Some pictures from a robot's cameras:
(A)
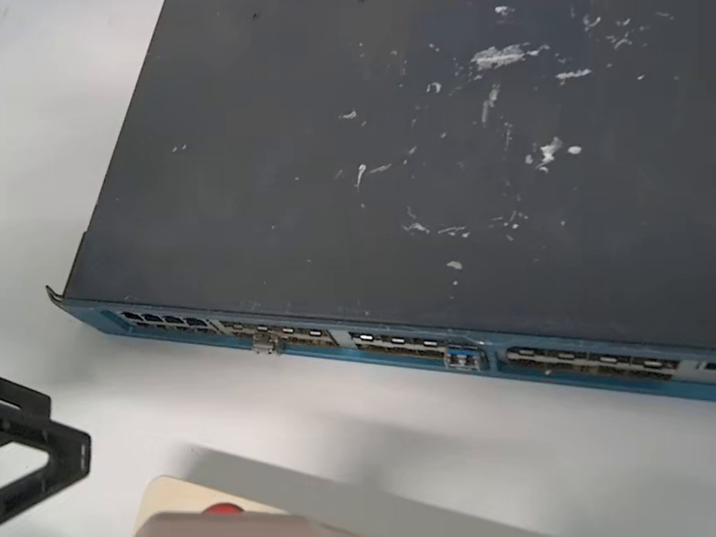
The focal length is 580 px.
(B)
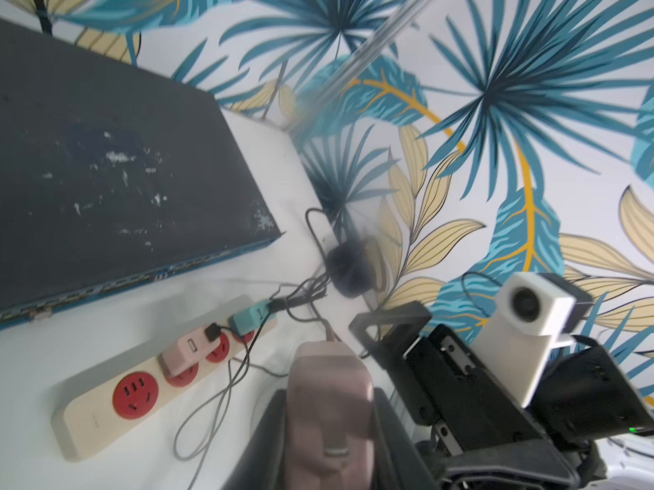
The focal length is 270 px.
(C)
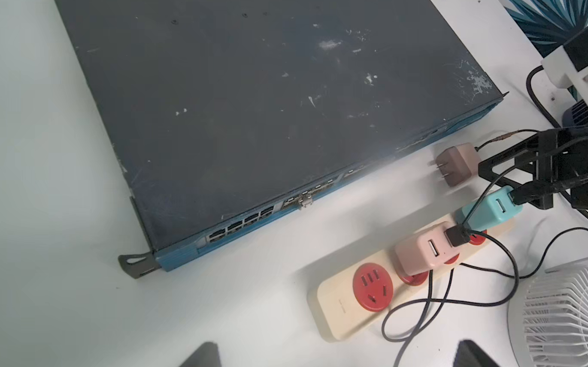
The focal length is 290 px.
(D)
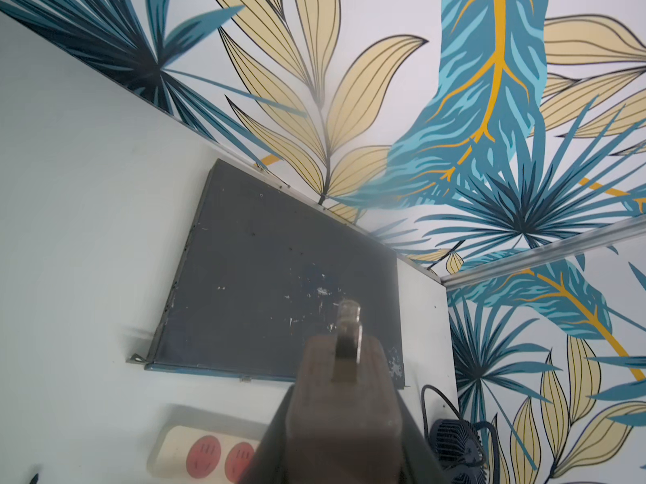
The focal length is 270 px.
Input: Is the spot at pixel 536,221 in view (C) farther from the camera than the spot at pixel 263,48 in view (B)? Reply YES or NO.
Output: NO.
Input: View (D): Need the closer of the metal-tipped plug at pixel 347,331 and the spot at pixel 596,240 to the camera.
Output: metal-tipped plug at pixel 347,331
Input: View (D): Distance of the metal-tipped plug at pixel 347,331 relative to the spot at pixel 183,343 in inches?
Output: 12.4
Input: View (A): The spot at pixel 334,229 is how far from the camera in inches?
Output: 11.2
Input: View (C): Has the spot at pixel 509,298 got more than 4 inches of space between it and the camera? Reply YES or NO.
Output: YES.
